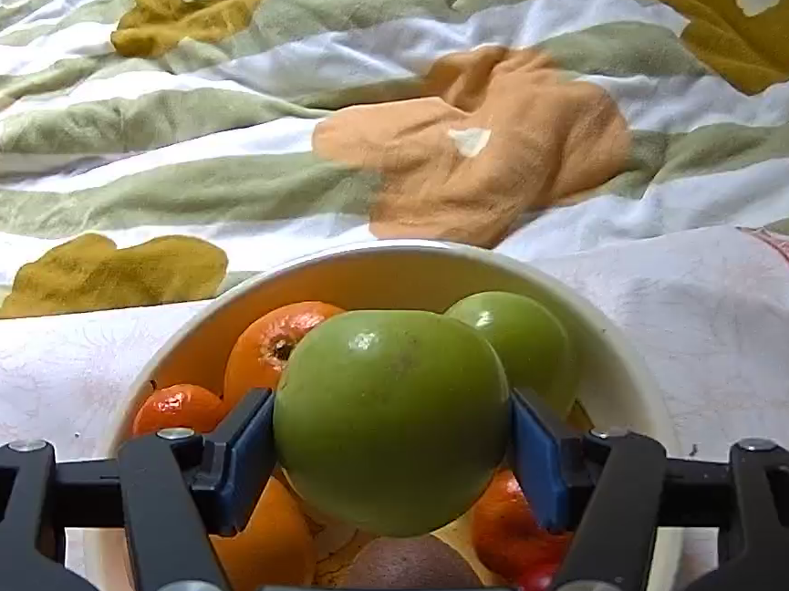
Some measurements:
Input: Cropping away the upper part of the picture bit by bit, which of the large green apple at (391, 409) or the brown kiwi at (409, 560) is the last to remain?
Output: the brown kiwi
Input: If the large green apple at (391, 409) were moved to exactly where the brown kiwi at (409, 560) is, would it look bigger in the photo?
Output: no
